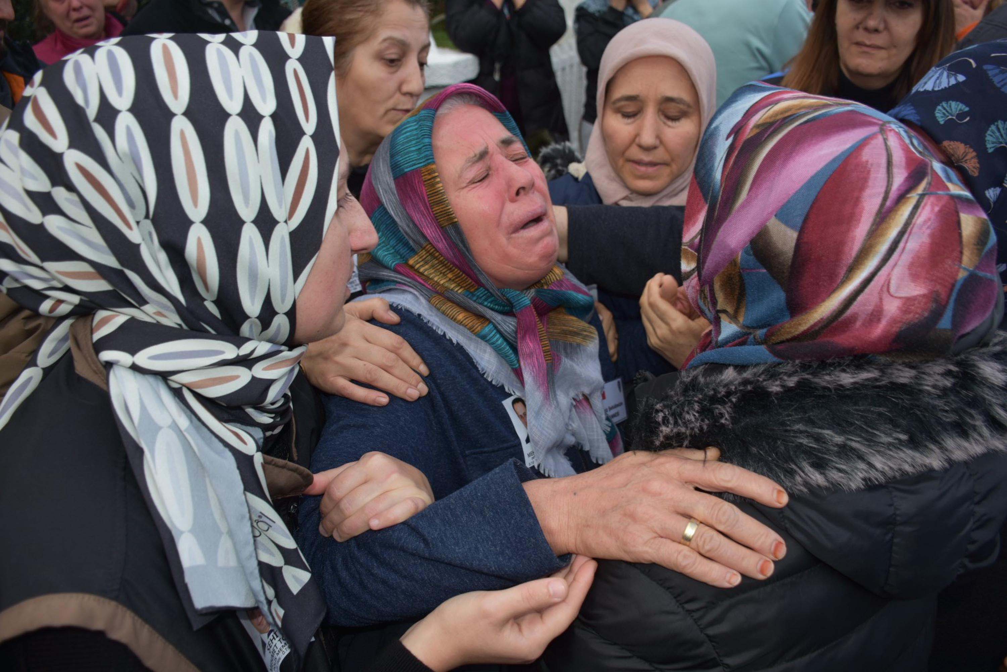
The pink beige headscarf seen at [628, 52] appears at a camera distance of 1578 mm.
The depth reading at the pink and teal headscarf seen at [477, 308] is 1217 mm.
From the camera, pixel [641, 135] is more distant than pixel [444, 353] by 403 mm.
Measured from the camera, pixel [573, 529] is 946 mm away.
